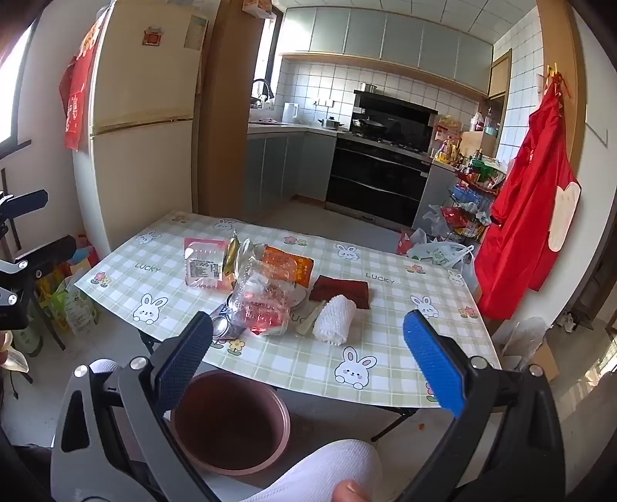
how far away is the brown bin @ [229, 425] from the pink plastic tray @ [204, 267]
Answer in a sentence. The direct distance between the pink plastic tray @ [204, 267] and the brown bin @ [229, 425] works out to 18.0 inches.
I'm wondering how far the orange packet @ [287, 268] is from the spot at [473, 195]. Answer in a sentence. In the real scene, the spot at [473, 195] and the orange packet @ [287, 268] are separated by 58.6 inches, point to point.
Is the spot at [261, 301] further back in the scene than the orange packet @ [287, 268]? no
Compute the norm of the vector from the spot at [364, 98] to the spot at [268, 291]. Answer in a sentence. The real-world distance between the spot at [364, 98] and the spot at [268, 291] is approximately 99.0 inches.
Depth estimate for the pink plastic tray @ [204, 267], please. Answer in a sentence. The depth at the pink plastic tray @ [204, 267] is 19.9 inches.
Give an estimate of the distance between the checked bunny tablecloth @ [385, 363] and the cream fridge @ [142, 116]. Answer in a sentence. As the crow flies, the checked bunny tablecloth @ [385, 363] to the cream fridge @ [142, 116] is 41.6 inches.
